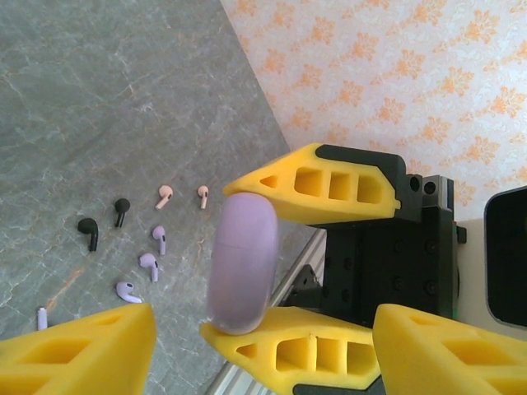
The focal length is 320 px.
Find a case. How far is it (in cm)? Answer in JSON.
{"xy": [243, 263], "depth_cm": 9.4}
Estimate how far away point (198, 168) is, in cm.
47.1
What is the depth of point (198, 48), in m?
0.562
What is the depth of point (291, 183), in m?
0.118
